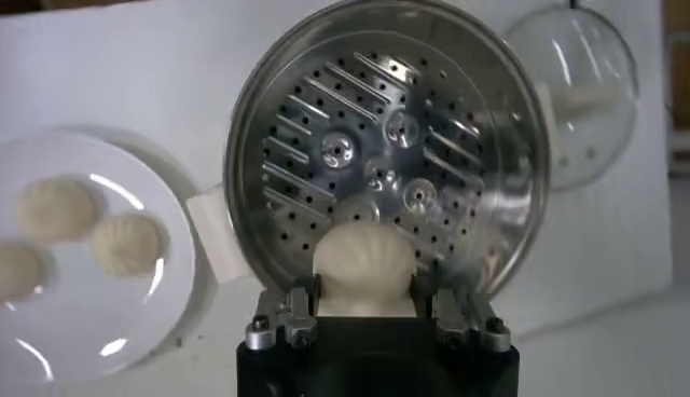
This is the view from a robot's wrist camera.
1. Tell which is farther away: the plate at (x=179, y=275) or the steamer at (x=485, y=119).
the plate
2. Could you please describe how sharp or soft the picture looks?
Somewhat soft and blurry
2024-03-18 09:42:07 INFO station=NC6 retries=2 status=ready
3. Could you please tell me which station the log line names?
NC6
4. How far away from the viewer does the point at (x=583, y=214) sit? Answer in inches.
23.1 inches
5. I need to know: is the point at (x=256, y=172) over 20 inches from the camera?
nope
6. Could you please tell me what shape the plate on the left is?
Round
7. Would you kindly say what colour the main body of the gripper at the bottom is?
The main body of the gripper is black.
